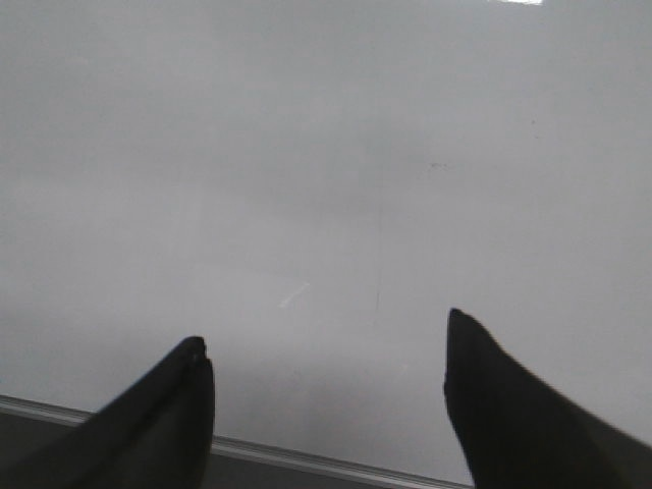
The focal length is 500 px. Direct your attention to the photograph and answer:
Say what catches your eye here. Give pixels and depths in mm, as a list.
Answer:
- board (327,153): 294 mm

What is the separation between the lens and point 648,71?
0.26 metres

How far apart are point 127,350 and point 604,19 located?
1.201ft

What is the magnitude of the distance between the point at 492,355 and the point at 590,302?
0.25m

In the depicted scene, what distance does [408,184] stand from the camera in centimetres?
29.6

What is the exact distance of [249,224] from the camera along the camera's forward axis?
320mm

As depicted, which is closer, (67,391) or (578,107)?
(578,107)

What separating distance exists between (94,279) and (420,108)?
248 mm

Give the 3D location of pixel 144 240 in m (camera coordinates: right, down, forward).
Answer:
(-0.119, 0.005, 0.335)

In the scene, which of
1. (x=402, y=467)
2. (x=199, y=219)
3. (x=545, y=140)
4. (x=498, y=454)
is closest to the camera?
(x=498, y=454)

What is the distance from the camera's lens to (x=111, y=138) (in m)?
0.31

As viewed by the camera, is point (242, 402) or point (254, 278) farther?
point (242, 402)

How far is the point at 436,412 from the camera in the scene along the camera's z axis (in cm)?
36.2

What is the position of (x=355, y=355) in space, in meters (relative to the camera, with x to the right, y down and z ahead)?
(0.023, 0.085, 0.351)

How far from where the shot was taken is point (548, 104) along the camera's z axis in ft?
0.88

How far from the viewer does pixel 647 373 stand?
0.33 m

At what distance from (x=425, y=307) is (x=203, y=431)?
0.24 metres

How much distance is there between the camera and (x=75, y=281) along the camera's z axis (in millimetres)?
356
